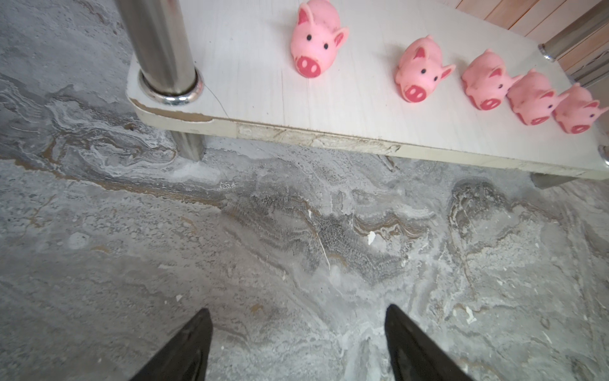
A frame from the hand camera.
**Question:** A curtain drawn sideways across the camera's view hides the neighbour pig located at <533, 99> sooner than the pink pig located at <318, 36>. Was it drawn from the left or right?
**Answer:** Right

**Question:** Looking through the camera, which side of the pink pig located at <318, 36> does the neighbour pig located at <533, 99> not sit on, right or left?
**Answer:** Left

